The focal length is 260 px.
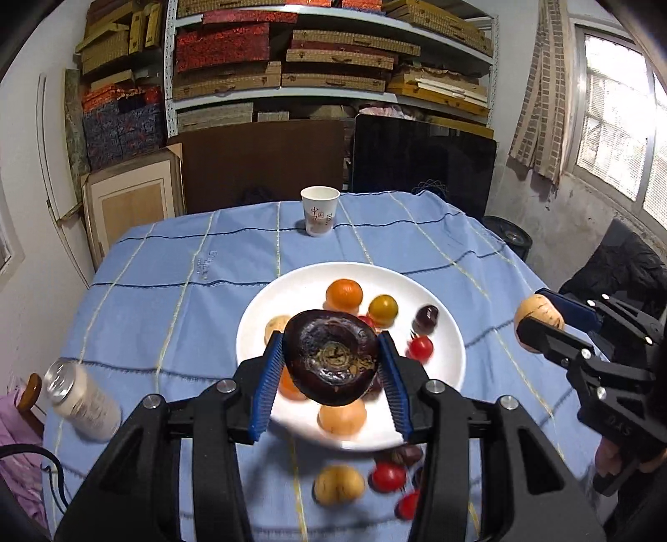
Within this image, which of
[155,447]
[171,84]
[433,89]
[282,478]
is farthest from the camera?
[433,89]

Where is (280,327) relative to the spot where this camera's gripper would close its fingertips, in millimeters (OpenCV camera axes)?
(-52, 21, 135)

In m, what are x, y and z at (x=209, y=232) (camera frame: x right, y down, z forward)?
(-0.255, -0.091, 0.495)

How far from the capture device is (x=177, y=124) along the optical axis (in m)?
0.95

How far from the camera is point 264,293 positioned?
0.31 meters

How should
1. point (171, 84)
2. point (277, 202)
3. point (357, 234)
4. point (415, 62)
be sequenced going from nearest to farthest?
1. point (357, 234)
2. point (277, 202)
3. point (171, 84)
4. point (415, 62)

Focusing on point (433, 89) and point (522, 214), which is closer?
point (433, 89)

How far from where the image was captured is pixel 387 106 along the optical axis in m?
1.16

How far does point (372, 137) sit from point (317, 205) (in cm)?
90.4

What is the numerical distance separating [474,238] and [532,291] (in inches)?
7.31

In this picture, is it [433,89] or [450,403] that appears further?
[433,89]

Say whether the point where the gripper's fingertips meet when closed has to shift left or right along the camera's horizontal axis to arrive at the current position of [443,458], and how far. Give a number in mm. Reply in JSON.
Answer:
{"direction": "right", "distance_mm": 28}

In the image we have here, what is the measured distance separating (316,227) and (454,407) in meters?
0.44

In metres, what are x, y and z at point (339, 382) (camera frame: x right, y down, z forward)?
(0.004, 0.042, 0.095)

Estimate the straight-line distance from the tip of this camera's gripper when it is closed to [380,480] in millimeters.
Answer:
147

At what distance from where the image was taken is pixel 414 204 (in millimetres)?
637

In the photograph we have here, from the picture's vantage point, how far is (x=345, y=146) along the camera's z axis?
3.941 ft

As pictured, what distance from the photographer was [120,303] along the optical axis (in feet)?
1.02

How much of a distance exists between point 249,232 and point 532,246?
164.3cm

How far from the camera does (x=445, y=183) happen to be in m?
1.34

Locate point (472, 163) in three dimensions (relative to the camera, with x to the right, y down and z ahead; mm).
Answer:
(885, -691, 1307)

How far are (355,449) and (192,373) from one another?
7.78 inches

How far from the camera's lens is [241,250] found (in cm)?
44.6

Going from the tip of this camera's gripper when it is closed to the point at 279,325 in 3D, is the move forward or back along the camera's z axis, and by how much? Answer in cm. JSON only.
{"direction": "forward", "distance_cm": 13.6}

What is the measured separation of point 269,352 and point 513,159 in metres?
1.83

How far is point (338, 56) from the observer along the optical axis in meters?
0.89
